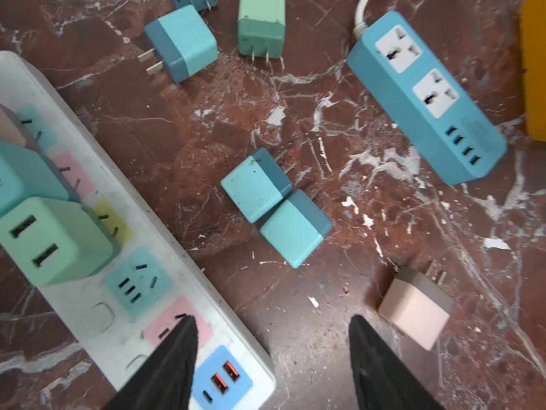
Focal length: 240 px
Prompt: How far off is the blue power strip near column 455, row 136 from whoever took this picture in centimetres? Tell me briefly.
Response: Roughly 22 centimetres from the viewpoint.

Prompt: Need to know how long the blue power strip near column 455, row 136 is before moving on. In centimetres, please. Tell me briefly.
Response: About 16 centimetres.

